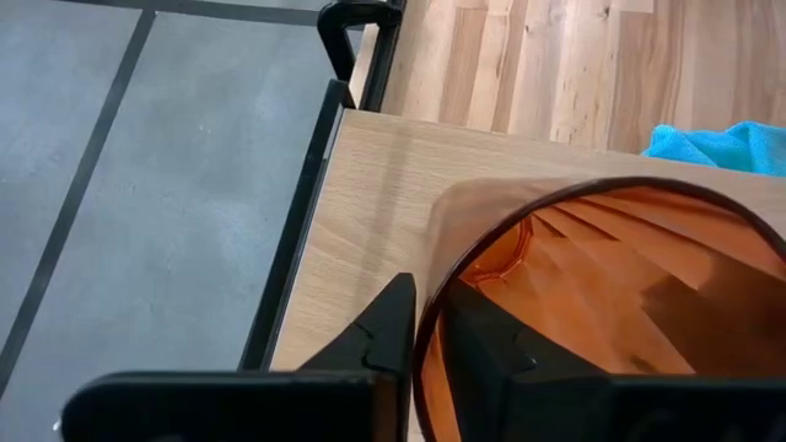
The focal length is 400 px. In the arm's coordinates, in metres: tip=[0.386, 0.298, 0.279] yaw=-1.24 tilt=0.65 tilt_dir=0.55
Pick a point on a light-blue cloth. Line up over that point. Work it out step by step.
Light-blue cloth: pixel (746, 149)
Going straight down, the gripper lands at: (456, 327)
Gap right in the image: about 0.268 m
Gap up in the image: about 0.155 m
Image right, in the arm's axes = (cos(yaw), sin(yaw)) = (cos(-1.24), sin(-1.24)) = (0.325, -0.946)
Image up, in the arm's axes = (-sin(yaw), cos(yaw)) = (0.946, 0.325)
Move = gap right * image right + gap up * image up = 0.268 * (0.325, -0.946) + 0.155 * (0.946, 0.325) = (0.234, -0.203) m
Target = tip + move = (0.386, 0.298) + (0.234, -0.203) = (0.620, 0.095) m
Distance to move = sqrt(0.234^2 + (-0.203)^2) = 0.310 m
Lined up before the move (within 0.02 m)? 0.310 >= 0.02, so no
